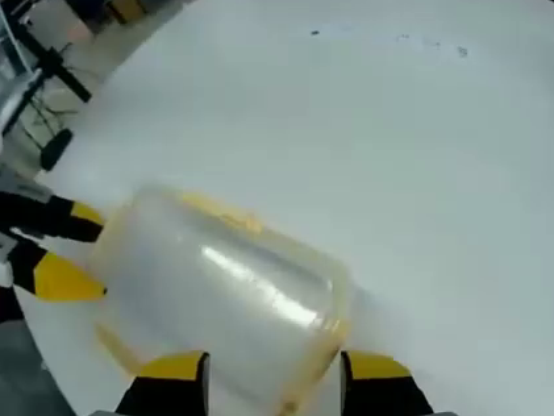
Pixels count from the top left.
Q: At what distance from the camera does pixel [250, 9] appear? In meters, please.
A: 0.466
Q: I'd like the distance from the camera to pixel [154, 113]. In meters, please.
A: 0.365
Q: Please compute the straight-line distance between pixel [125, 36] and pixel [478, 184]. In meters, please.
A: 4.332
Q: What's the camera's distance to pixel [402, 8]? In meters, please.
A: 0.341
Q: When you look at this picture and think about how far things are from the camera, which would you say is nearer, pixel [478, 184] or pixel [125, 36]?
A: pixel [478, 184]
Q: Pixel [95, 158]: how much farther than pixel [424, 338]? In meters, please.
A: 0.215
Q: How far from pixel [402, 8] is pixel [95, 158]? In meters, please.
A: 0.555
